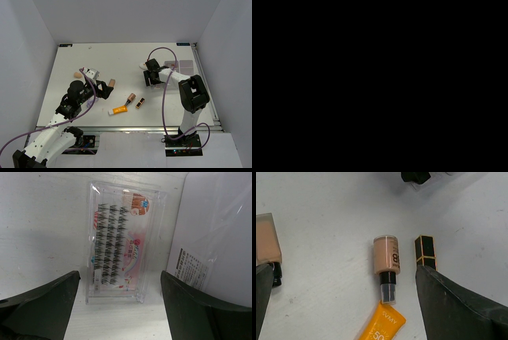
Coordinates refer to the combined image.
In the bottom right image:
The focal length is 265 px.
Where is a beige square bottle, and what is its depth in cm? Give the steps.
Pixel: (264, 238)
Opposite edges: (260, 214), (275, 286)
Apparent span = sqrt((275 - 260)^2 + (286 - 214)^2) = 74 px
Physical span: about 10.0 cm
Distance = focal length * physical span / apparent span = 265 * 10.0 / 74 = 35.8 cm
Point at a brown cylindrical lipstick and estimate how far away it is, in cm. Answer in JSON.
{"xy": [386, 255], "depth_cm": 36.8}
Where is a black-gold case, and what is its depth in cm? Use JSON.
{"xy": [424, 251], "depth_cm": 40.0}
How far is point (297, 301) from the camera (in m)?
0.348
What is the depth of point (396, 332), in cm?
35.2
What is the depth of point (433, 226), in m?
0.449
